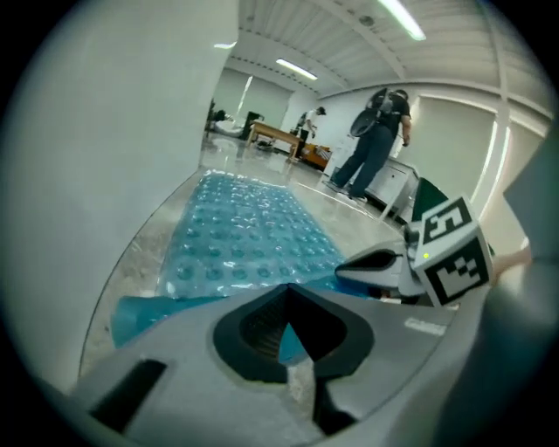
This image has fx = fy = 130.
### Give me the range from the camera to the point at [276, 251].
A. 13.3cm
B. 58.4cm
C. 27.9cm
C.

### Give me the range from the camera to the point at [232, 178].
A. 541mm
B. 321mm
A.

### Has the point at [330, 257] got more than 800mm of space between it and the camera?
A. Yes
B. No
B.

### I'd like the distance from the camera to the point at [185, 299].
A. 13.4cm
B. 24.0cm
A.

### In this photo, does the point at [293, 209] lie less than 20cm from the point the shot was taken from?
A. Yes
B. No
B.

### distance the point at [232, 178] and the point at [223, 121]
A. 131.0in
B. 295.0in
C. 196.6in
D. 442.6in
C.

